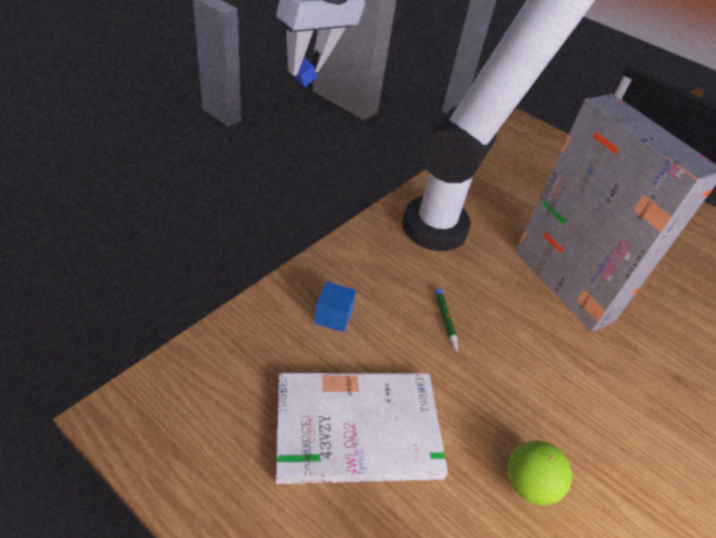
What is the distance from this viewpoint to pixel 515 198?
1111 millimetres

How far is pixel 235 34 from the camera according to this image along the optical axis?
2.460 metres

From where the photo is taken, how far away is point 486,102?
782 millimetres

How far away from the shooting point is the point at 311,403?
2.340 feet

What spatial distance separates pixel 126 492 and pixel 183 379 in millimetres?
156

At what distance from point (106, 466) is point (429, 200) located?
0.613 meters

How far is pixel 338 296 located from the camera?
0.810 metres

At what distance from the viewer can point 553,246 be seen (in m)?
0.908

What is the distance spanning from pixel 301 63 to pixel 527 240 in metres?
0.485

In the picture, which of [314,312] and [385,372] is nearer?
[385,372]

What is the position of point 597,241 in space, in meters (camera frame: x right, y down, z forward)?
(0.360, -0.041, 0.825)

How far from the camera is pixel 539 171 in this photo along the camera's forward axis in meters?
1.190

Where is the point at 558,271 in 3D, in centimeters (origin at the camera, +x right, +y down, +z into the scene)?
(33.2, 0.4, 91.3)

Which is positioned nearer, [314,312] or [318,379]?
[318,379]

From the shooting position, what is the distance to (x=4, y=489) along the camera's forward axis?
145.7 cm

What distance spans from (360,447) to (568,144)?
53.2cm

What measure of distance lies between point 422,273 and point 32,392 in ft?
4.400

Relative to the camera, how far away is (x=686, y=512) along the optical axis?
69.2 cm

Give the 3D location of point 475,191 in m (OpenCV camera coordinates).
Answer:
(0.236, -0.156, 1.111)

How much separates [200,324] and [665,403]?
690mm
